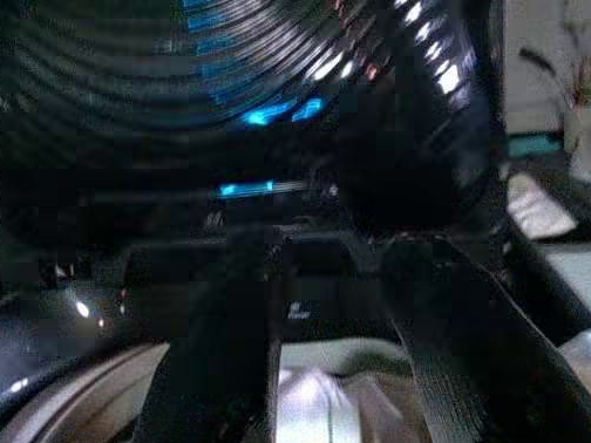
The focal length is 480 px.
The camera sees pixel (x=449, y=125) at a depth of 372 mm.
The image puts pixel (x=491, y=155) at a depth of 378 mm.
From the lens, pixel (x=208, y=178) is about 408 mm away.
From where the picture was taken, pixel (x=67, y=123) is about 399 mm away.
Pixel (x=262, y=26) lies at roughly 364 mm from the camera.
